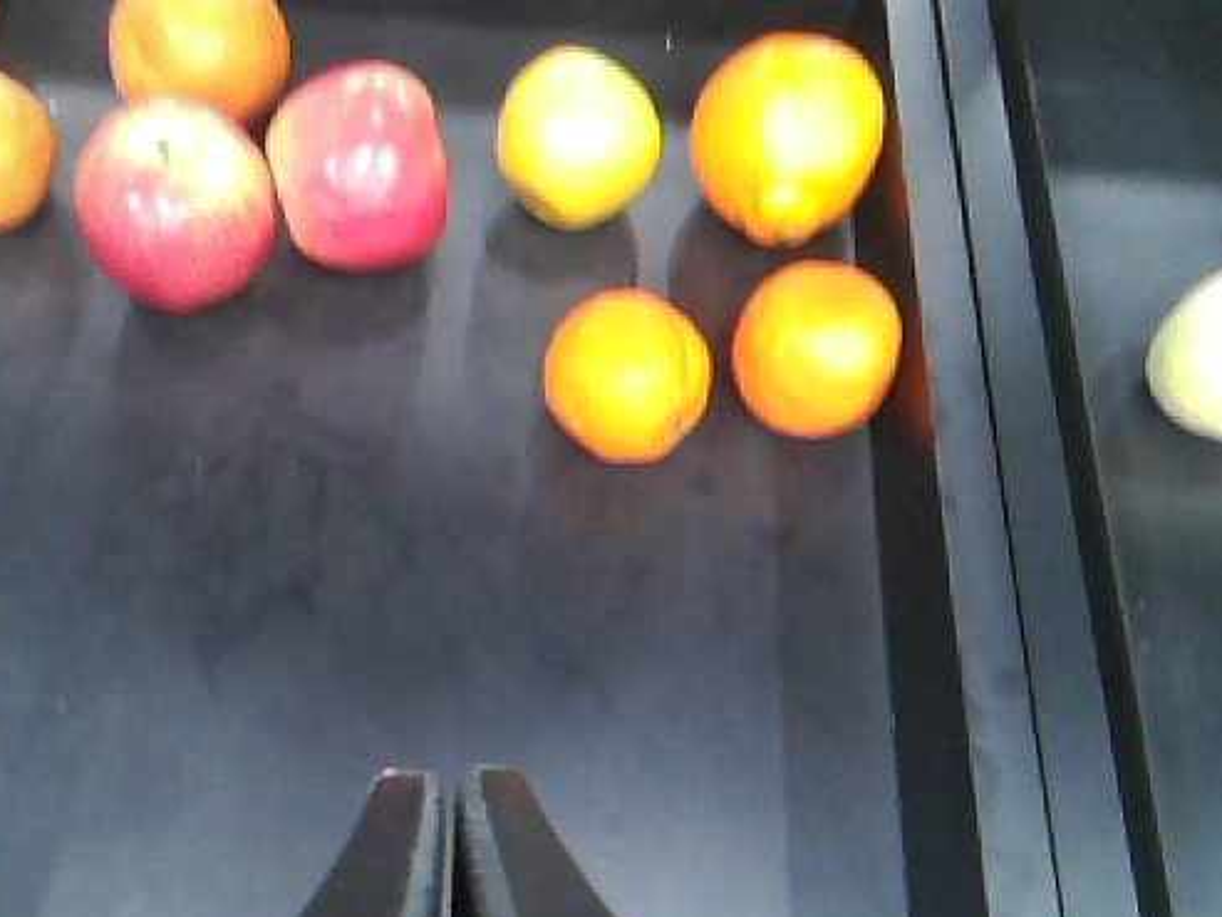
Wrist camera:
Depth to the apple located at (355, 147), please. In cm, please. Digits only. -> 56.1
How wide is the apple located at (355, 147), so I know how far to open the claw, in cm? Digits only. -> 8.0
